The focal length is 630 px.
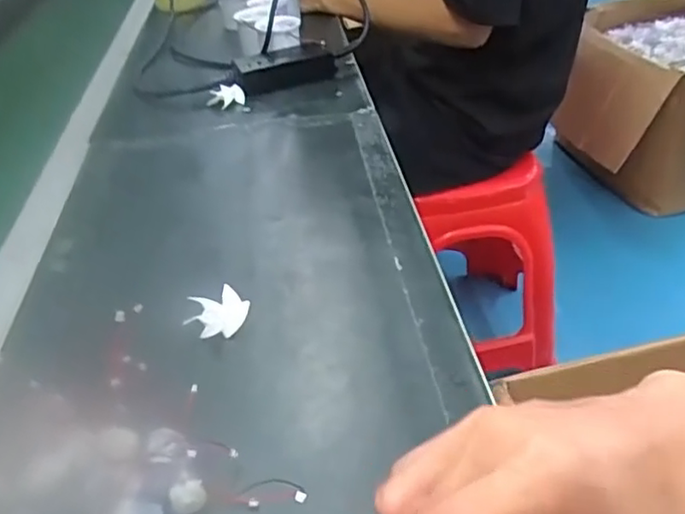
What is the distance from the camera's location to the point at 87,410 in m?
0.356

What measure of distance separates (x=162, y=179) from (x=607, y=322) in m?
1.499

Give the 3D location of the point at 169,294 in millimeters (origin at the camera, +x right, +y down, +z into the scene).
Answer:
(-120, 26, 438)

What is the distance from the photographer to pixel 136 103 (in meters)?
0.763

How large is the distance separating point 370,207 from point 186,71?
1.563 feet

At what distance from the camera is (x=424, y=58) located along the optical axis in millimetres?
1041

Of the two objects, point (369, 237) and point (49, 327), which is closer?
point (49, 327)

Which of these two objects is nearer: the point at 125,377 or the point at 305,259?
the point at 125,377

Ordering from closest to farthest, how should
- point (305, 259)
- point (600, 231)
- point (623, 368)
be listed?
point (305, 259) < point (623, 368) < point (600, 231)

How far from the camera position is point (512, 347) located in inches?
47.08

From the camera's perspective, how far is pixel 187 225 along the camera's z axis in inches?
20.26

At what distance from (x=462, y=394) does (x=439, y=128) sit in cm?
73.5

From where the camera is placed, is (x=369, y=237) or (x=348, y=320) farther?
(x=369, y=237)

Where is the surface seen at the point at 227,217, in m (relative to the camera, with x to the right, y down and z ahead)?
(-0.096, -0.033, 0.529)

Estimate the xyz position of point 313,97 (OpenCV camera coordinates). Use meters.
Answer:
(-0.032, -0.180, 0.717)

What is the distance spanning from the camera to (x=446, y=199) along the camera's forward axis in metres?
1.044

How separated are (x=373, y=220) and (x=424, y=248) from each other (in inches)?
2.12

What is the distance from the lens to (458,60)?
0.993 meters

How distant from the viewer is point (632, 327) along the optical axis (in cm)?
177.3

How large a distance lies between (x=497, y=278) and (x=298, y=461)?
4.199ft

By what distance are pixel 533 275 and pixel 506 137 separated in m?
0.281

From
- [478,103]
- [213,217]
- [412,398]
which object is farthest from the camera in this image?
[478,103]

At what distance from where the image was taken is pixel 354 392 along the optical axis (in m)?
0.374
